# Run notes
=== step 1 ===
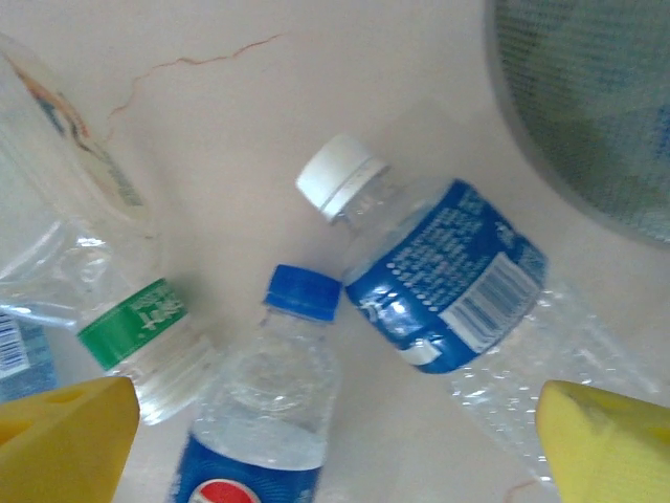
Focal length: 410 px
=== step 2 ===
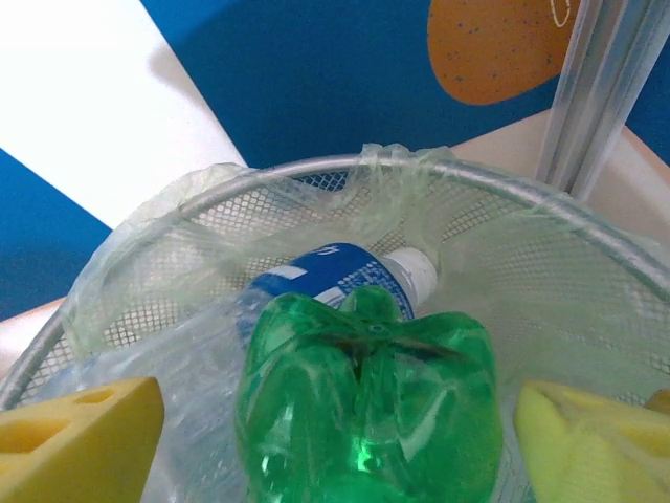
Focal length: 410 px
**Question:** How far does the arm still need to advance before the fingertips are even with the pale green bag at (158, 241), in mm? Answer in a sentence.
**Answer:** That'd be 92 millimetres.

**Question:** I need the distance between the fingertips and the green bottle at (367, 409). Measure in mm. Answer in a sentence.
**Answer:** I estimate 9 millimetres.

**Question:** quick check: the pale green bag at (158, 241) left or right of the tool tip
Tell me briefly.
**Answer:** Confirmed: left.

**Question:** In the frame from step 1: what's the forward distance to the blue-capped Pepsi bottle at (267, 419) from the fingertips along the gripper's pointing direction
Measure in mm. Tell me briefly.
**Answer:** Approximately 38 millimetres.

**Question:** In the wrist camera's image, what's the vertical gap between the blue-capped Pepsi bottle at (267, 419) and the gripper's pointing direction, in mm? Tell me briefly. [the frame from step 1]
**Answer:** 51 millimetres down in the wrist view.

